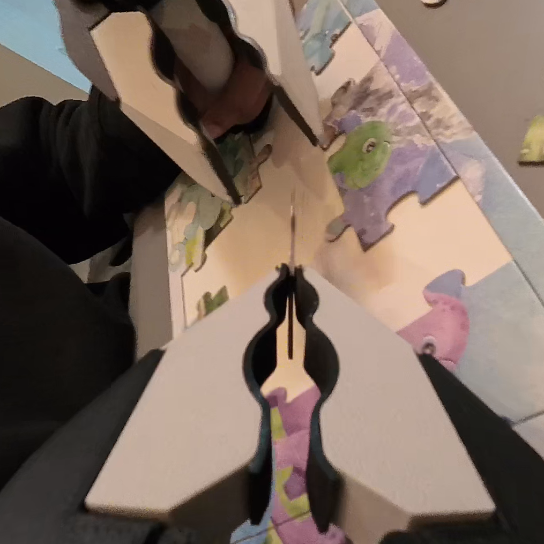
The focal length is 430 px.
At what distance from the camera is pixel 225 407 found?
7.9cm

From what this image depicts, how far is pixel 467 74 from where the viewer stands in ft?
0.579

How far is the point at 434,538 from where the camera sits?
5.6 centimetres

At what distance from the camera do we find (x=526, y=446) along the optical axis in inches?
2.73

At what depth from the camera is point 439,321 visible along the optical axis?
0.148 metres

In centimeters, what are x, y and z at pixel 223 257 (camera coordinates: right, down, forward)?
(-3.1, -0.7, 28.1)

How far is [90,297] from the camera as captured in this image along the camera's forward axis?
0.364 m

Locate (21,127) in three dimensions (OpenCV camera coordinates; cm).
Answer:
(-23.9, -13.4, 44.0)

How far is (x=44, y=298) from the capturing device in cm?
34.7

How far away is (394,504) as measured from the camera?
6.1 cm

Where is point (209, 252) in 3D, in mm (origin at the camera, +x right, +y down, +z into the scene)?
(-41, -10, 296)

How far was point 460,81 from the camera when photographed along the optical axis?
17.7 cm
